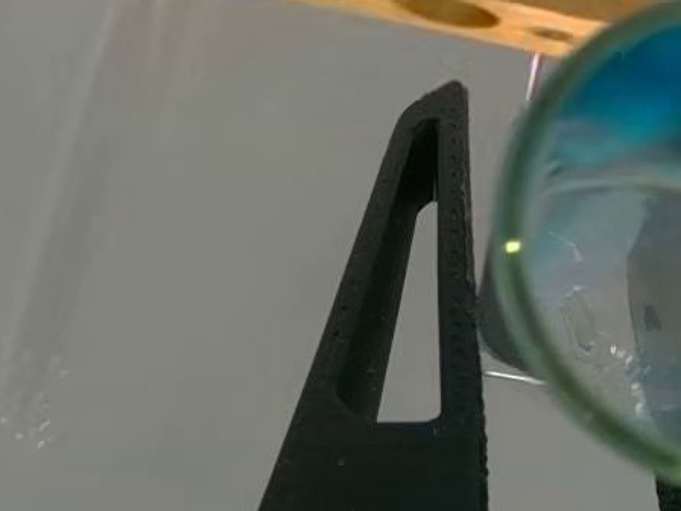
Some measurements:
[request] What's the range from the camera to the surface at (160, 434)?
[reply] The surface at (160, 434) sits about 0.419 meters away.
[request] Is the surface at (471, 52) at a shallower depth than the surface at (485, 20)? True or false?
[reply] False
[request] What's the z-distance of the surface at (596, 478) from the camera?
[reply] 0.413 meters or so.
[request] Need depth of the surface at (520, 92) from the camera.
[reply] 0.401 meters from the camera.
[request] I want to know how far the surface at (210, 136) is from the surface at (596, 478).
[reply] It comes to 0.214 meters.
